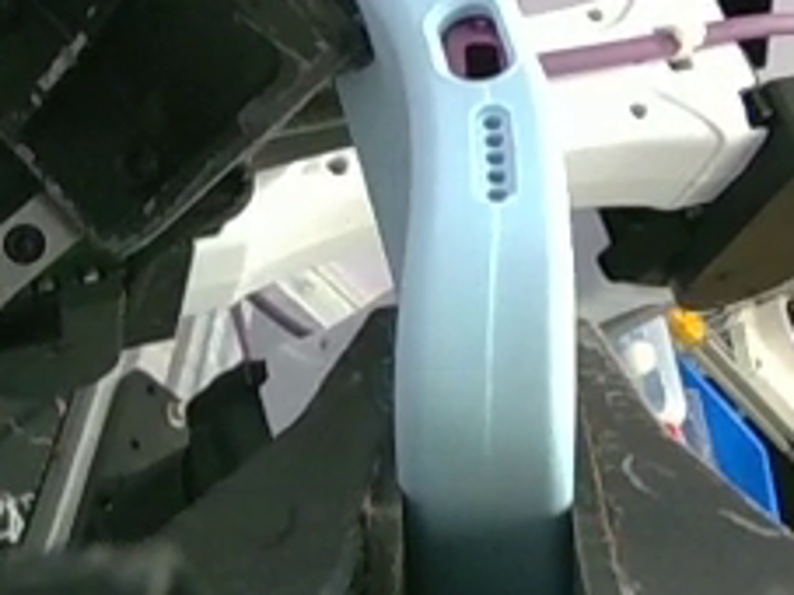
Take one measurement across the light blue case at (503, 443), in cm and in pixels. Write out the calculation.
True size ~ 1.2 cm
Edge pixels: (401, 458), (571, 434)
Apparent size = sqrt((571 - 401)**2 + (458 - 434)**2) = 172 px
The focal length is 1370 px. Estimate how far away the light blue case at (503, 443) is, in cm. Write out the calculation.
Depth = focal length * true size / apparent size = 1370 * 1.2 / 172 = 9.6 cm
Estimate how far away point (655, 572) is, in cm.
7.9
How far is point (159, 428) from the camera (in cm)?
73.9
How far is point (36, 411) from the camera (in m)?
0.686
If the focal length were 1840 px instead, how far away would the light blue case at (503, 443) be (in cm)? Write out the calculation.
Depth = focal length * true size / apparent size = 1840 * 1.2 / 172 = 12.8 cm
